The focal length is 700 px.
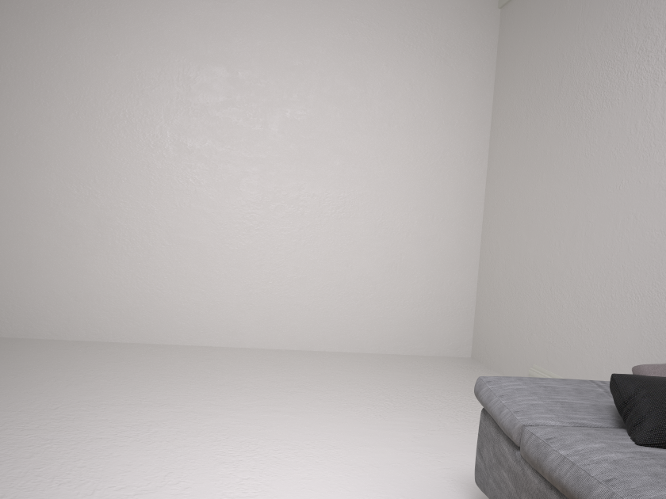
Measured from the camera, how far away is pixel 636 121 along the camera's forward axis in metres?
3.69

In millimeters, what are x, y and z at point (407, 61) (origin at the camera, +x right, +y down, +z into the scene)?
(602, -1525, 5731)

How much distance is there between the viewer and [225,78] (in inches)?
218

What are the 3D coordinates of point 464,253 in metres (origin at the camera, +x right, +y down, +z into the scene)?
(1.10, 0.03, 5.86)

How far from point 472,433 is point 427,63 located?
3289 mm

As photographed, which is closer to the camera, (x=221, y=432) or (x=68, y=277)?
(x=221, y=432)

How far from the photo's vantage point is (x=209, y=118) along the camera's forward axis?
18.1ft

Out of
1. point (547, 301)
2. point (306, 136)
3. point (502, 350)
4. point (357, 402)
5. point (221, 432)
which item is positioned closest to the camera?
point (221, 432)

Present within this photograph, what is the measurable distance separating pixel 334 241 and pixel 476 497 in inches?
127

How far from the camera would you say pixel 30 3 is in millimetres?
5317

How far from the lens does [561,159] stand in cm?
451

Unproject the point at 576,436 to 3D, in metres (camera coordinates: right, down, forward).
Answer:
(0.70, 0.53, 1.97)

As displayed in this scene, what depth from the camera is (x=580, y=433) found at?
1991mm

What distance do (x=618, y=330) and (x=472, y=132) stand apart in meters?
2.58

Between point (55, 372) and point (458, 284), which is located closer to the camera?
point (55, 372)

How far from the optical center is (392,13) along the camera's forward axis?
5696mm

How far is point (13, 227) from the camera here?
5.36 meters

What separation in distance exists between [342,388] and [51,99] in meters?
3.09

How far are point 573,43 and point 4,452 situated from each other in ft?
12.9

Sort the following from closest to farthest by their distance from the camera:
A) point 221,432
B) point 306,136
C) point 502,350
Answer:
point 221,432 → point 502,350 → point 306,136

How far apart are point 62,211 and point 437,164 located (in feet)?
9.73

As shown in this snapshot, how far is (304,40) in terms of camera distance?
5.61m
